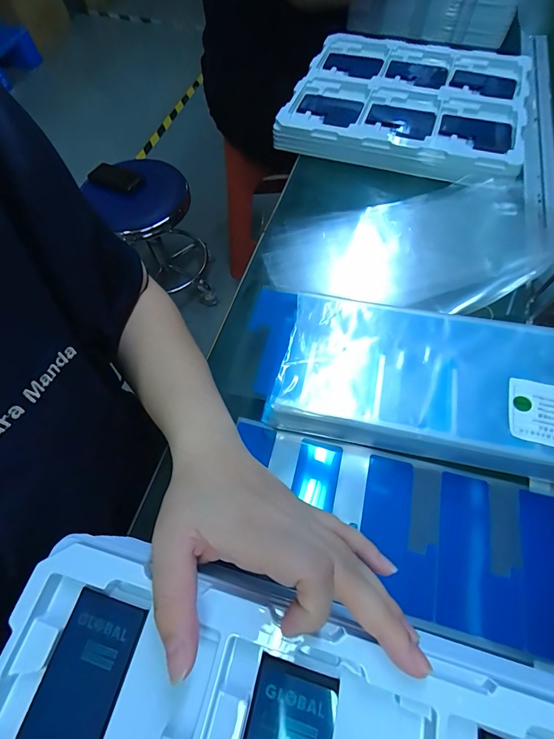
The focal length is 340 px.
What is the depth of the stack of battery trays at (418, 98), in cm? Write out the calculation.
Endpoints: (276, 116), (524, 147)
True span ~ 38.0 cm
Span in pixels = sqrt((524 - 276)**2 + (147 - 116)**2) = 250 px
Distance = focal length * true span / span in pixels = 340 * 38.0 / 250 = 51.7 cm
